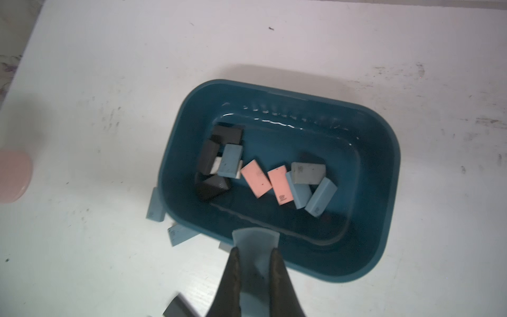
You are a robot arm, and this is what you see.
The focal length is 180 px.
Sweeping your eyes across this photo in one direction, from which side, left or right, should you start so that the dark eraser near (210, 148) is seen before the blue eraser near (326, 189)?
Left

Does moving the blue eraser near (326, 189) rightward, as the camera sees it, eat into the gap between it and the black eraser near (215, 185)?
No

